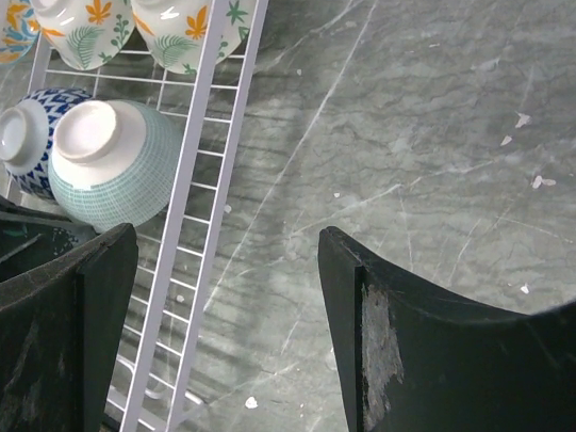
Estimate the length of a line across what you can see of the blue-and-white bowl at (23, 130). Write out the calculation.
True span ≈ 9.1 cm
Edge pixels: (17, 182), (51, 88)
Span in pixels = √((51 − 17)² + (182 − 88)²) = 100 px
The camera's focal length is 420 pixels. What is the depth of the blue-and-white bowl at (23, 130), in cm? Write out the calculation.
Distance = focal length × true span / span in pixels = 420 × 9.1 / 100 = 38.2 cm
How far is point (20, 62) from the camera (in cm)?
54.6
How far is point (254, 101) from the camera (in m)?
0.366
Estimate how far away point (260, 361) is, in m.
0.337
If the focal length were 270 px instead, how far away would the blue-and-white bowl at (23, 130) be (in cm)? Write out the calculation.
Distance = focal length × true span / span in pixels = 270 × 9.1 / 100 = 24.6 cm
